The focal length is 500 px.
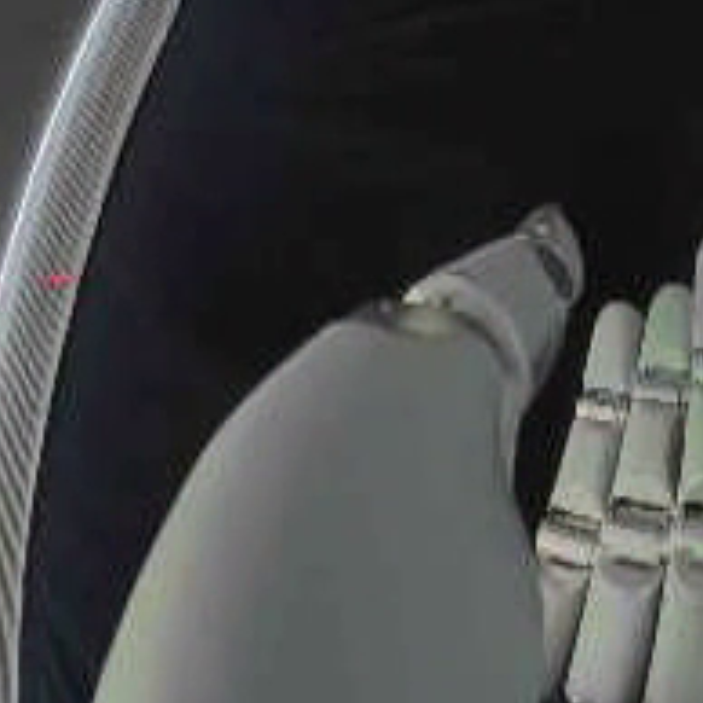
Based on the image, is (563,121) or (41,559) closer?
(563,121)

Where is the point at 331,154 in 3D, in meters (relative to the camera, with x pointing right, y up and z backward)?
(-0.038, 0.258, -0.797)

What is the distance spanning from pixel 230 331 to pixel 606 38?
67.5cm

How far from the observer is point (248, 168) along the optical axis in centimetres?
93.1

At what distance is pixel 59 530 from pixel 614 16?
140.8 centimetres

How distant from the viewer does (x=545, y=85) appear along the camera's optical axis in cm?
58.9

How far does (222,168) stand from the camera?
992mm

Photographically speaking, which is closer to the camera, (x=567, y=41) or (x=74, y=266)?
(x=567, y=41)

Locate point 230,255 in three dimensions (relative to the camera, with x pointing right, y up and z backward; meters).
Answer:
(-0.220, 0.139, -0.887)

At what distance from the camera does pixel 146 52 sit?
1.453m

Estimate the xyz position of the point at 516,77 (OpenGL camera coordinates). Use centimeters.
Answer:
(21.2, 30.7, -62.0)

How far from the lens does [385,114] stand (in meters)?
0.749

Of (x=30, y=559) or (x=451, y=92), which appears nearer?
(x=451, y=92)

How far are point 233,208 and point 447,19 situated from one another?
0.463 m

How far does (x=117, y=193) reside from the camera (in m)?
1.327

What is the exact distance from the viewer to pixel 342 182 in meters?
0.760

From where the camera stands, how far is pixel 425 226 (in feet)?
2.106

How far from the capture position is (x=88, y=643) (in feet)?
3.058

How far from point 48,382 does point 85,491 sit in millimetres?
408

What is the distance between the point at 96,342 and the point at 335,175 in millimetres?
753

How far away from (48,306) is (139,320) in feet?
1.626
